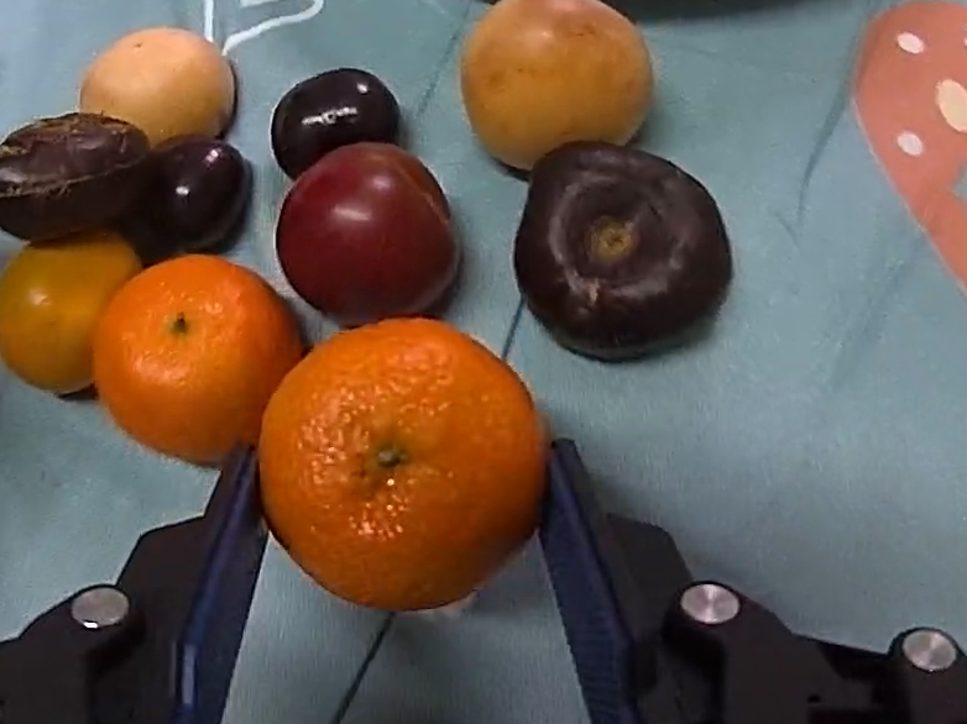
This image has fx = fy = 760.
[request] I'm curious how wide the wrinkled dark fruit at (620, 246) is. Round it.
[reply] approx. 5 cm
[request] what depth is the wrinkled dark fruit at (620, 246) at
Round it.
[reply] approx. 15 cm
